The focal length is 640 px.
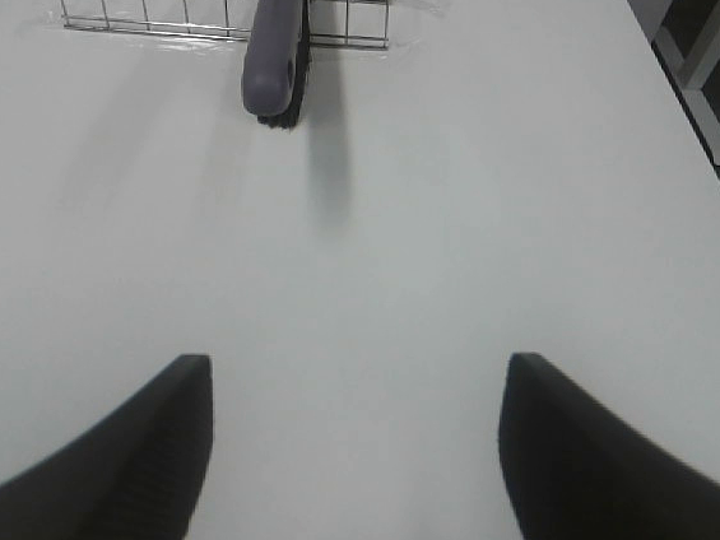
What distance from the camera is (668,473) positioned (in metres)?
0.08

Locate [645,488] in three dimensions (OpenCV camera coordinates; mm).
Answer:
(33, 25, 76)

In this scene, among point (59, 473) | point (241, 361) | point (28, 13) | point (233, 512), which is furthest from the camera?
point (28, 13)

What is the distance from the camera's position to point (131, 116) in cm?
51.4

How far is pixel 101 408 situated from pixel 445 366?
200 millimetres

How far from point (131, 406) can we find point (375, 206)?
384 millimetres

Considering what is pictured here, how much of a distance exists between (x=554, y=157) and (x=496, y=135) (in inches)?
2.00

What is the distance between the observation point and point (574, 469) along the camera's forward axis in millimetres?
90

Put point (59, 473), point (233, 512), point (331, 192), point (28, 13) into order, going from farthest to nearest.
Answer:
point (28, 13) → point (331, 192) → point (233, 512) → point (59, 473)

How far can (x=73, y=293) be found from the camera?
409mm

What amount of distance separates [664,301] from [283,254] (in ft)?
0.85

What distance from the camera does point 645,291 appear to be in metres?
0.44

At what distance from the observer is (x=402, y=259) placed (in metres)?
0.44

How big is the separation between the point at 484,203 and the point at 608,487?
1.358ft

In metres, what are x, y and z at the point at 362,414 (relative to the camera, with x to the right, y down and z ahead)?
(0.001, 0.083, 0.371)

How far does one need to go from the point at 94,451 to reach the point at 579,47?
63.7 cm

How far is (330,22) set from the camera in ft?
2.02

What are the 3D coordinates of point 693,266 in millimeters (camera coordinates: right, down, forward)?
(237, -3, 457)

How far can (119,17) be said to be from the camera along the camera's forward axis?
0.60 metres

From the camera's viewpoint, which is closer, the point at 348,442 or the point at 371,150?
the point at 348,442

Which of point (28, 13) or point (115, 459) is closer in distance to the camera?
point (115, 459)

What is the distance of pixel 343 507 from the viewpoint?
1.115ft
